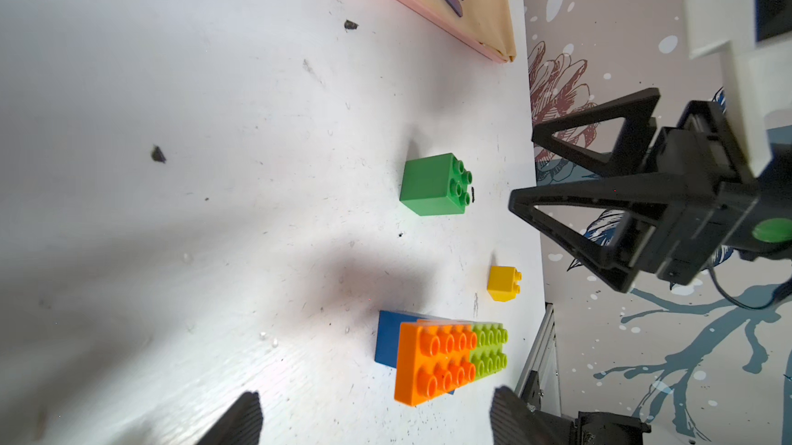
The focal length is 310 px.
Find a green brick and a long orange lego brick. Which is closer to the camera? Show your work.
Green brick: pixel (436, 179), depth ≈ 21.5 cm
Long orange lego brick: pixel (434, 367), depth ≈ 14.8 cm
Depths: 14.8 < 21.5
Closer to the camera: long orange lego brick
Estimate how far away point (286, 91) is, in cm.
15.3
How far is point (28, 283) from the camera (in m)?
0.086
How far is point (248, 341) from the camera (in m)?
0.136
